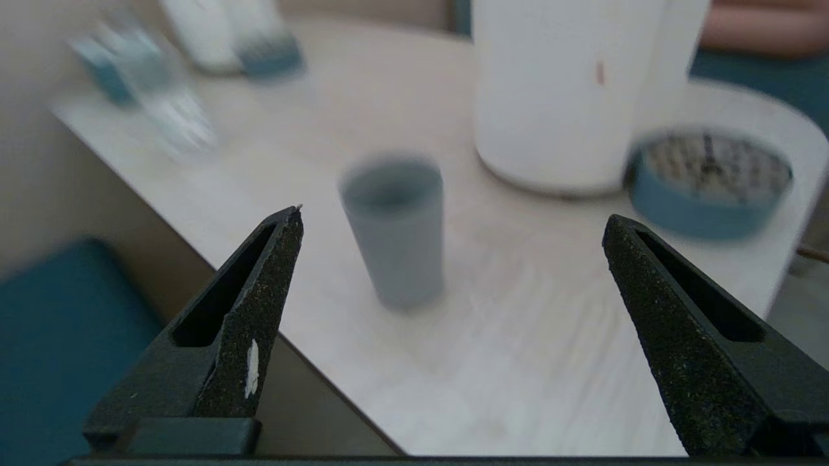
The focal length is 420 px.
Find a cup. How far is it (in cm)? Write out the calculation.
Position in the image: (392, 186)
Endpoints: (382, 157), (423, 304)
Span in the image = sqrt((423 - 382)^2 + (304 - 157)^2) = 153 px
Physical span ≈ 12.9 cm
Depth = focal length * physical span / span in the image = 420 * 12.9 / 153 = 35.4 cm
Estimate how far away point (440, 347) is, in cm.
33.3
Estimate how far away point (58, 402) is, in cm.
65.4
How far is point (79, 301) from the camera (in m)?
0.827
